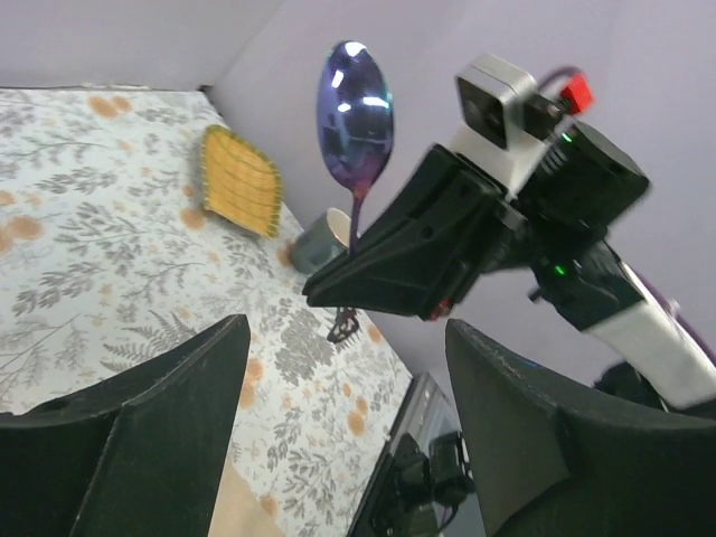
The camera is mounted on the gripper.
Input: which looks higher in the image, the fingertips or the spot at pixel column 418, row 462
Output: the fingertips
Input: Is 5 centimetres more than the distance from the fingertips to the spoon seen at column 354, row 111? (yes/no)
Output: no
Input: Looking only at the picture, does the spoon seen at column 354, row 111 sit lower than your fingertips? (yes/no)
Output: no
